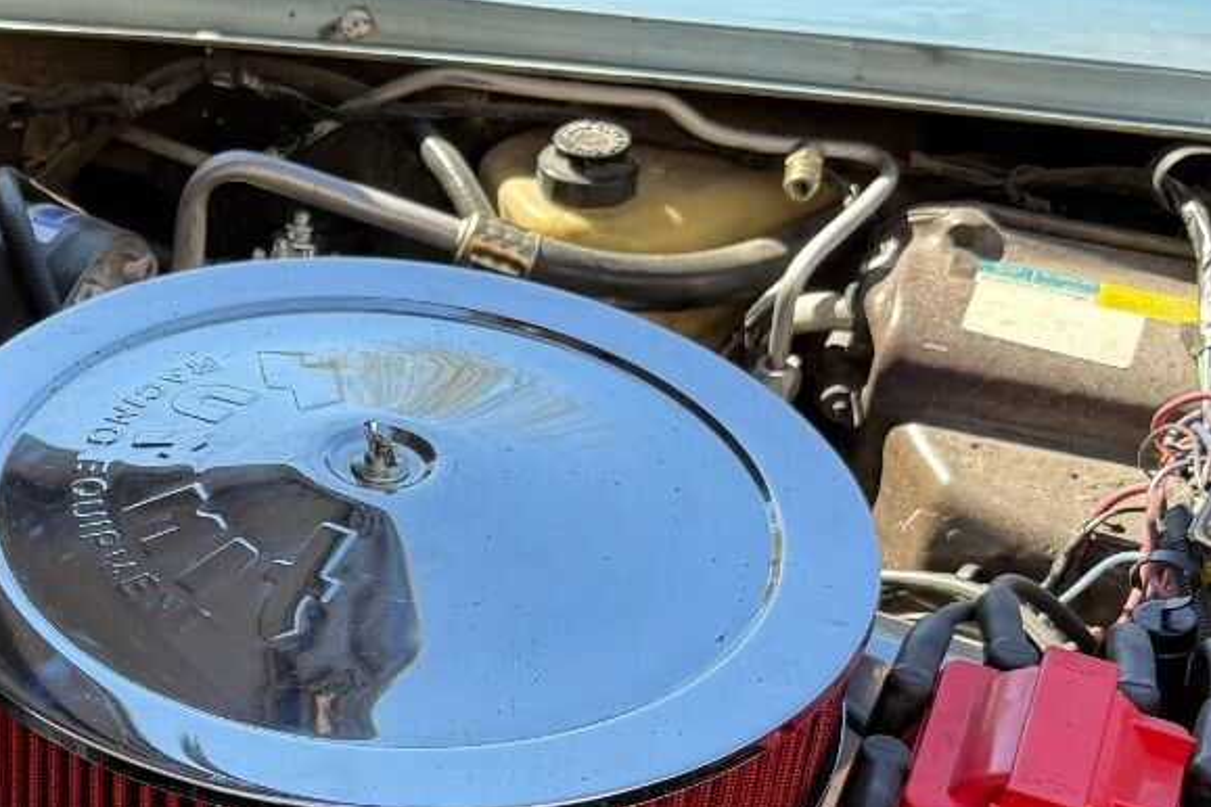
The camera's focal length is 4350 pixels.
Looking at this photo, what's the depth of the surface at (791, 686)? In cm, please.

141.8

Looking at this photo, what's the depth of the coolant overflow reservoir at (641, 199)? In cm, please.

193.6

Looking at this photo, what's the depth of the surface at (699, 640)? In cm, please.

144.8

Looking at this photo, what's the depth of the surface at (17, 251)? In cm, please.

172.7

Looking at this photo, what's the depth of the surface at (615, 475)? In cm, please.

151.6

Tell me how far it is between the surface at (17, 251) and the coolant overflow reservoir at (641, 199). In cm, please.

34.9

